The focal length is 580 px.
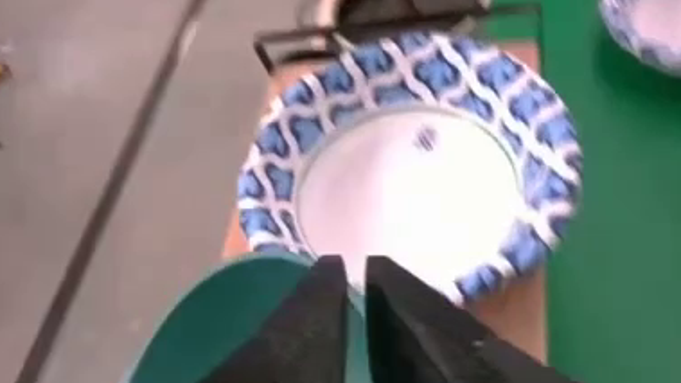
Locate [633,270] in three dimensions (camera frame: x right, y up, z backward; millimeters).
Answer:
(216, -58, -446)

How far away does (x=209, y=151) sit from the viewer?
1.744m

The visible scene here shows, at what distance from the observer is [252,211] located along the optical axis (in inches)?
13.00

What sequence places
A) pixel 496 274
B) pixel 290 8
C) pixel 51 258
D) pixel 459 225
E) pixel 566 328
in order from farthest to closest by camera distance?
1. pixel 290 8
2. pixel 51 258
3. pixel 566 328
4. pixel 459 225
5. pixel 496 274

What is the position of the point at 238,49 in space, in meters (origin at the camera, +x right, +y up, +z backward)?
(-0.353, 0.487, -1.969)

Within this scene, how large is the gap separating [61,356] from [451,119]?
146.7cm

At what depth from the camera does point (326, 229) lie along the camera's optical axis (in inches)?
14.02

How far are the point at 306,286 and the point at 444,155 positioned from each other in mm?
284

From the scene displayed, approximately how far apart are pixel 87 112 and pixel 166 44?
379 mm

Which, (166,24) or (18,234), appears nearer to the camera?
(18,234)

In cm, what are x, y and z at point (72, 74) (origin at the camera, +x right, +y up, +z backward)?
(-102.7, 44.8, -215.1)

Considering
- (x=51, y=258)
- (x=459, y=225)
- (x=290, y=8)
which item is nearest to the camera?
(x=459, y=225)

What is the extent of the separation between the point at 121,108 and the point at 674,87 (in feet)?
5.915

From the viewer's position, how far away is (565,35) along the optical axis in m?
0.579

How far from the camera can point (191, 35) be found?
2.082 meters

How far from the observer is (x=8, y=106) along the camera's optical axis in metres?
2.162

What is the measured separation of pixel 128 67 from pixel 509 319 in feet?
6.716

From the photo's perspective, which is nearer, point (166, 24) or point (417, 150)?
point (417, 150)

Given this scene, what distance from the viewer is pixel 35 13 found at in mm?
2487

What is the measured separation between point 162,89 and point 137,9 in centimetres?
52.5

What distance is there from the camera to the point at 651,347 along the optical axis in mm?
416

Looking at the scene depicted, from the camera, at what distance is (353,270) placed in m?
0.337
